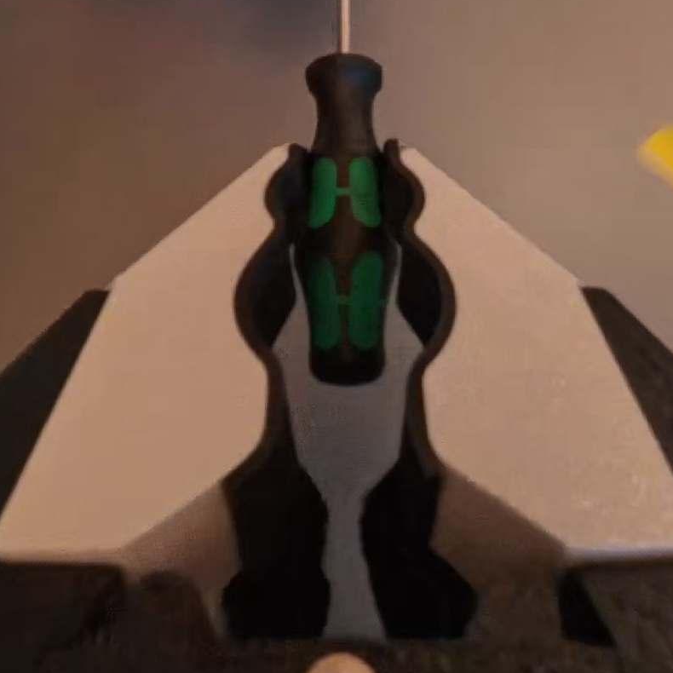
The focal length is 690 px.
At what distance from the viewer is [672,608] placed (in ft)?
0.21

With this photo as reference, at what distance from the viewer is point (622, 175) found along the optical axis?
23.5cm

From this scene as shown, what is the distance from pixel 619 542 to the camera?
0.220ft

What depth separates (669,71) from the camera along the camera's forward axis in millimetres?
259

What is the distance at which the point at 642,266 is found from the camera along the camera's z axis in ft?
0.71

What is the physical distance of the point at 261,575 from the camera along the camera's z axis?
0.580ft

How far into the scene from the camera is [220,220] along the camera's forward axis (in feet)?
0.35
